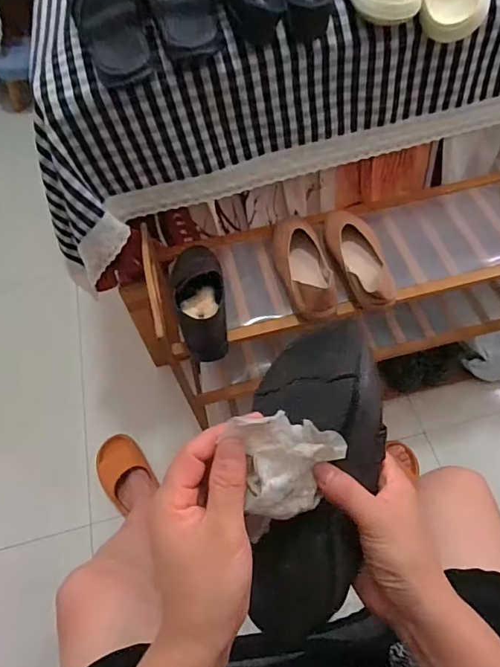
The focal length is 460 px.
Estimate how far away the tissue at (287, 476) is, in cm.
29.6
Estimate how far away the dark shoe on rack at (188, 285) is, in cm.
75.0
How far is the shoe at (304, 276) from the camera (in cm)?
77.0
